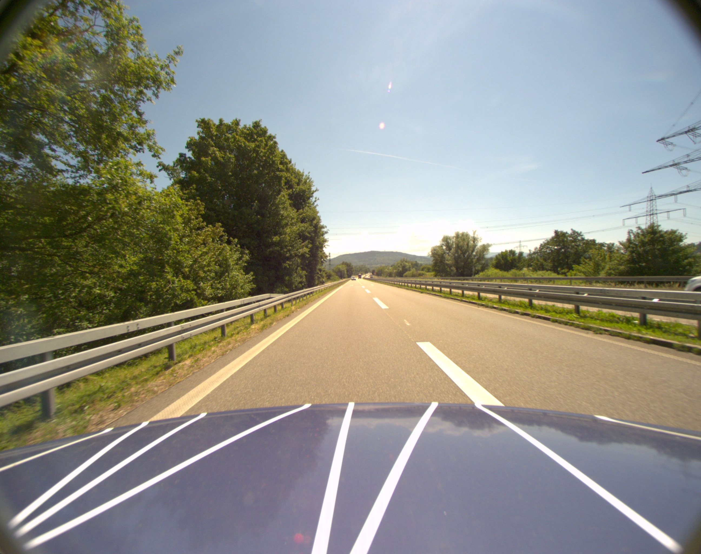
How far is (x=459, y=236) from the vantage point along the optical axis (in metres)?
71.4

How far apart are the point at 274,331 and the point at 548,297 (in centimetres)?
920

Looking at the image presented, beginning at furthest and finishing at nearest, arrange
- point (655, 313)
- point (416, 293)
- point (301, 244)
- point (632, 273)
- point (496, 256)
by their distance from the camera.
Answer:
point (496, 256) → point (632, 273) → point (301, 244) → point (416, 293) → point (655, 313)

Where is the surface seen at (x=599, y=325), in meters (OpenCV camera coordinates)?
(6.65, 1.23, 6.62)

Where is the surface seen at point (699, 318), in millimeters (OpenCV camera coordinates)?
(6598, 738, 4678)

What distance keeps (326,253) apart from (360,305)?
1954 cm

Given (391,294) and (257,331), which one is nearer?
(257,331)

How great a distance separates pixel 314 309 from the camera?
12874 mm

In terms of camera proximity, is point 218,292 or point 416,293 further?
point 416,293

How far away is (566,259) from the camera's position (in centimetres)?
5675

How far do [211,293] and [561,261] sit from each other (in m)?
67.5

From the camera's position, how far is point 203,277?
426 inches

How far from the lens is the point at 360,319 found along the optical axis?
30.8 feet

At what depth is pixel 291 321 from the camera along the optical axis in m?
9.57

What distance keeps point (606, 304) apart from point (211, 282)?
46.4 feet

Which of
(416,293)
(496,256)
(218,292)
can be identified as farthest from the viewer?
(496,256)

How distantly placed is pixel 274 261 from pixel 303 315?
936cm

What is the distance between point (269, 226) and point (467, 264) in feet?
232

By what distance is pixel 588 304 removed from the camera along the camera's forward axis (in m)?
6.84

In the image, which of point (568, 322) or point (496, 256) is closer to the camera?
point (568, 322)

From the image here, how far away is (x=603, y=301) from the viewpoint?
7.11 meters

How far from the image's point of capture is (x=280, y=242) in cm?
1803

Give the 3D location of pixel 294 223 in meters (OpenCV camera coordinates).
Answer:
(-4.75, -4.68, 20.34)
